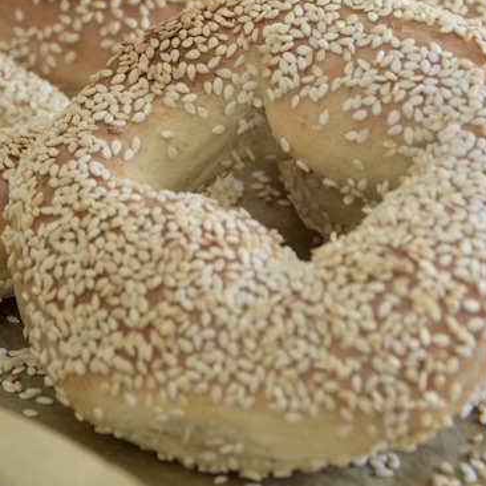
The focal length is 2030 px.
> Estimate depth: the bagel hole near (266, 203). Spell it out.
Forty-six centimetres.
